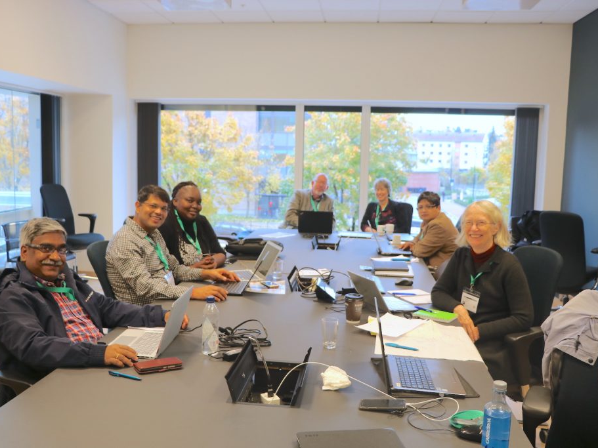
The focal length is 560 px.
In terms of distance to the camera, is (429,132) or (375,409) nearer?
(375,409)

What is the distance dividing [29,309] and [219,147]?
5.62m

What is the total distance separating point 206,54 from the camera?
717cm

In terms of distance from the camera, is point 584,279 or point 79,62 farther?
point 79,62

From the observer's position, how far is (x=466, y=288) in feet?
10.1

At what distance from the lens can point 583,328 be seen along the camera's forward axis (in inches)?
83.2

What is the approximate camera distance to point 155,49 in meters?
7.24

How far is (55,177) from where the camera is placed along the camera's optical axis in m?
6.88

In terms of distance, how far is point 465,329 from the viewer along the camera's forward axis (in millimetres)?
2855

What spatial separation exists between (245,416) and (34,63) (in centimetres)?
488

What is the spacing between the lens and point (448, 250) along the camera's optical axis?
15.4ft

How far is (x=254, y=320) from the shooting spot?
269cm

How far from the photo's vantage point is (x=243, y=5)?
6250 mm

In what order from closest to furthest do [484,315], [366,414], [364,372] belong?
[366,414] → [364,372] → [484,315]

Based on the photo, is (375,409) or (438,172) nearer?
(375,409)

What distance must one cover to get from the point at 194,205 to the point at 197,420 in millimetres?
2538

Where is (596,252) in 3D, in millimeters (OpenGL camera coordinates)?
(2808, -273, -5344)

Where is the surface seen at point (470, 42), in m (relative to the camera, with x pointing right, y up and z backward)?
(2.08, 2.21, -6.85)

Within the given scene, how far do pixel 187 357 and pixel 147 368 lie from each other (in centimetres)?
22

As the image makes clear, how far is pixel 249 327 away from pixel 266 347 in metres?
0.29

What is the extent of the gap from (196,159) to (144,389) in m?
6.02

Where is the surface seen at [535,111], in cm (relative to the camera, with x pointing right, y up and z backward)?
(299, 143, -715)

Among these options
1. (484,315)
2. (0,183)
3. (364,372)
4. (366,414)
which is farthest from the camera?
(0,183)
